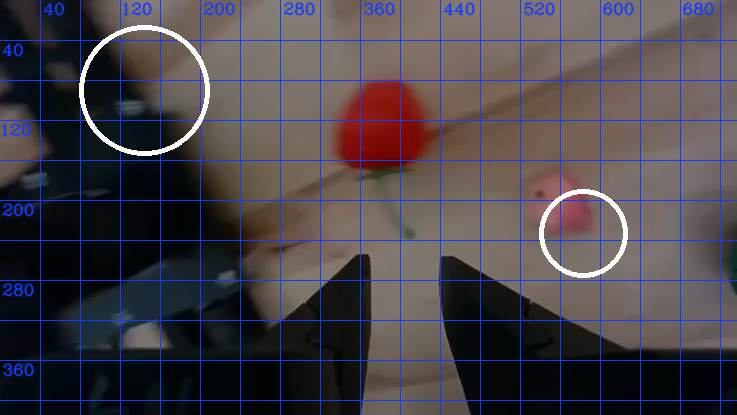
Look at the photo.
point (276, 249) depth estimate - 23.1 cm
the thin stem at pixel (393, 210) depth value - 19.9 cm
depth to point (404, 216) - 19.8 cm
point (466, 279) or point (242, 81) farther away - point (242, 81)
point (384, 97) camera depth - 16.1 cm
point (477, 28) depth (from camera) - 15.9 cm
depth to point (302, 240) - 22.4 cm
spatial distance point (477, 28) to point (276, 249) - 16.3 cm
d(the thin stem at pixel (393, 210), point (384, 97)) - 6.2 cm
